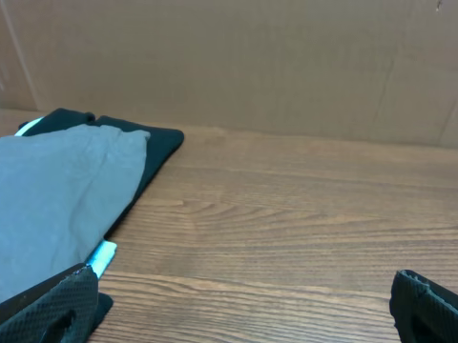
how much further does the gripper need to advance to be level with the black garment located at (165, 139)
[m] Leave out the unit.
0.407
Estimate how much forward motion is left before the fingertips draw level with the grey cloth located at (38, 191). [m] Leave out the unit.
0.198
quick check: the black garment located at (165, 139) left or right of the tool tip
left
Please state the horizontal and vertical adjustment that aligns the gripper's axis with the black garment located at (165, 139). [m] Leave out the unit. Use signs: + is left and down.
0.133, 0.102
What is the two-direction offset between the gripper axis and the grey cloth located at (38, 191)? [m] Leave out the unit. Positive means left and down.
0.209, 0.081
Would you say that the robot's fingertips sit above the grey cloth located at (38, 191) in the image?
no
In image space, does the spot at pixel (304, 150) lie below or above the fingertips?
above
